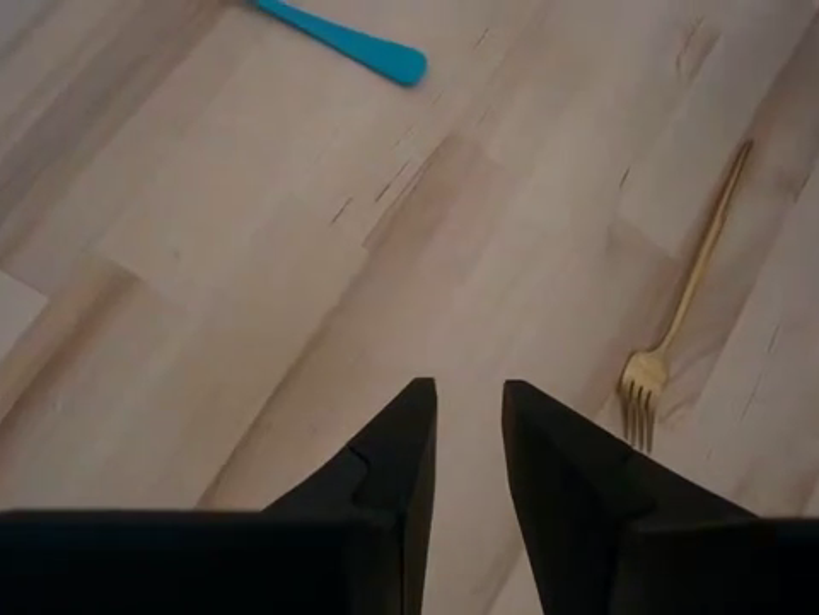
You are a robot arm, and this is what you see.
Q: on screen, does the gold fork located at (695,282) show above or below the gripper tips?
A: above
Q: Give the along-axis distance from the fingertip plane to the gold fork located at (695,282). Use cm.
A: 18.5
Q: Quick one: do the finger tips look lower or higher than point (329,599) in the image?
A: higher
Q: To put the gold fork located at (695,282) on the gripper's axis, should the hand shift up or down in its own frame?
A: down
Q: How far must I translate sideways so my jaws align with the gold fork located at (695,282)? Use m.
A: right 0.132
